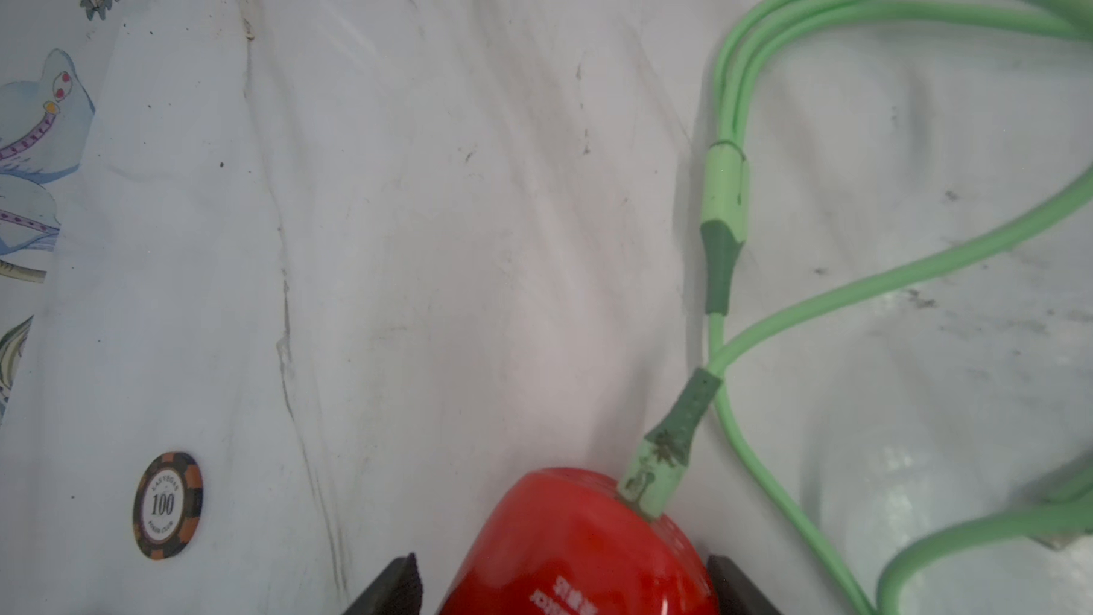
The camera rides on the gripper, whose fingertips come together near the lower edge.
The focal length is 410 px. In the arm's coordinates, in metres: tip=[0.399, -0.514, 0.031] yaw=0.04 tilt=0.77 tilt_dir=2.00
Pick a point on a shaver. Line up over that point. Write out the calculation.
Shaver: pixel (572, 614)
Where the gripper would land: (563, 581)
Error right in the image ≈ 0.009 m
Error up in the image ≈ 0.002 m
Image right, in the arm's axes = (cos(yaw), sin(yaw)) = (cos(0.04), sin(0.04)) = (0.999, 0.040)
Image up, in the arm's axes = (-sin(yaw), cos(yaw)) = (-0.040, 0.999)
Move = error right × image right + error up × image up = 0.009 × (0.999, 0.040) + 0.002 × (-0.040, 0.999) = (0.009, 0.002) m
New position = tip + move = (0.399, -0.514) + (0.009, 0.002) = (0.408, -0.512) m
Length of the move = √(0.009² + 0.002²) = 0.009 m
Lined up to begin with (within 0.02 m)? 0.009 < 0.02, so yes
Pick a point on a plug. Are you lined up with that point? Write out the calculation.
Plug: pixel (663, 458)
Where the gripper would land: (563, 581)
Error right in the image ≈ 0.025 m
Error up in the image ≈ 0.027 m
Image right, in the arm's axes = (cos(yaw), sin(yaw)) = (cos(0.04), sin(0.04)) = (0.999, 0.040)
Image up, in the arm's axes = (-sin(yaw), cos(yaw)) = (-0.040, 0.999)
Move = error right × image right + error up × image up = 0.025 × (0.999, 0.040) + 0.027 × (-0.040, 0.999) = (0.024, 0.028) m
New position = tip + move = (0.399, -0.514) + (0.024, 0.028) = (0.423, -0.486) m
Length of the move = √(0.024² + 0.028²) = 0.037 m
Lined up (within 0.02 m)? 0.037 ≥ 0.02, so no
